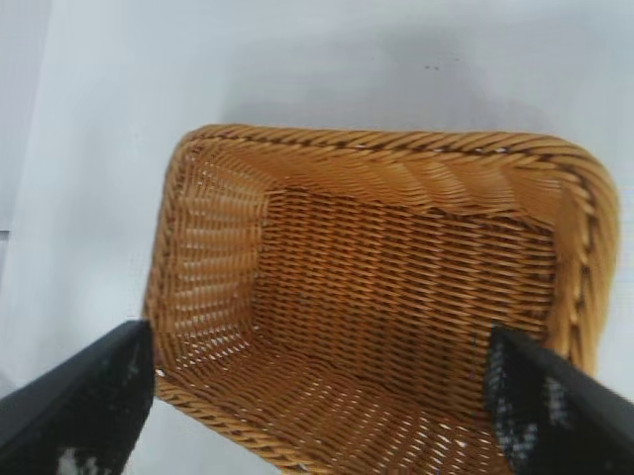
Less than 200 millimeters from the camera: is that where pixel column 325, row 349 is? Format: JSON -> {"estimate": false}
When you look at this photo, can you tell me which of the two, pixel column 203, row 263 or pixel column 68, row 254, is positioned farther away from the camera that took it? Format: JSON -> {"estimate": "pixel column 68, row 254"}
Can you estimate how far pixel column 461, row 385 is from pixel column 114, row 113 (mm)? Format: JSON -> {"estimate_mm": 437}
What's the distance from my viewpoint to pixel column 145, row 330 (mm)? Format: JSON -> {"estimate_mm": 114}
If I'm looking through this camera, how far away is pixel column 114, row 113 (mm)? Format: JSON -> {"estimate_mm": 537}
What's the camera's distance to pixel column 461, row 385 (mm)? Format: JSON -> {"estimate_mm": 296}
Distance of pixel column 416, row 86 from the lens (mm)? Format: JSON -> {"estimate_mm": 328}
